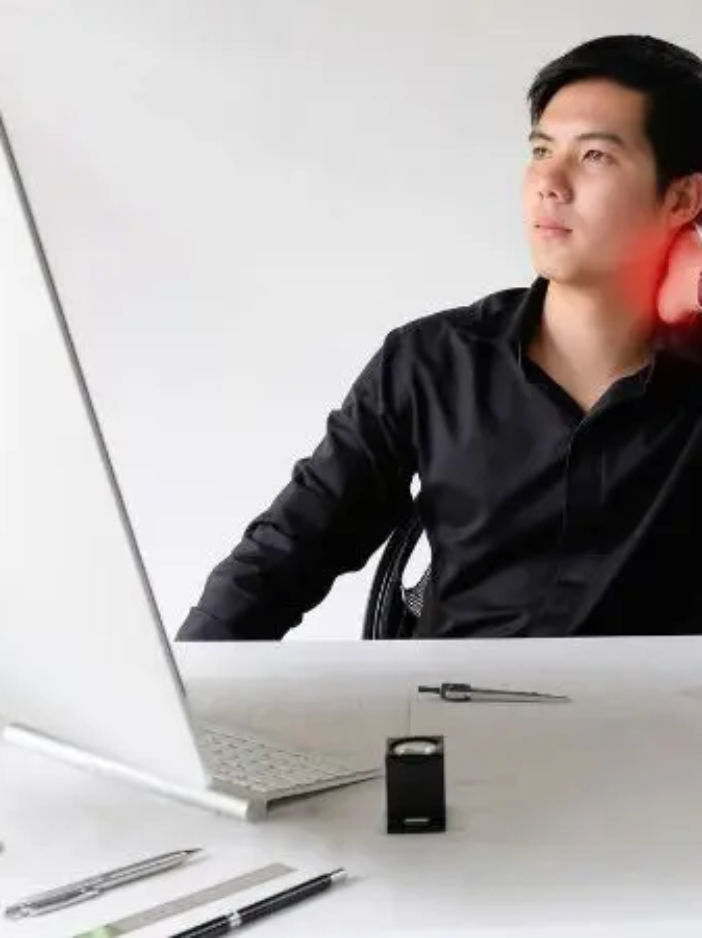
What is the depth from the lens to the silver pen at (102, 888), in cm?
70.7
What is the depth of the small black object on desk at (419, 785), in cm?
80.5
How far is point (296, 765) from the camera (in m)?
0.91
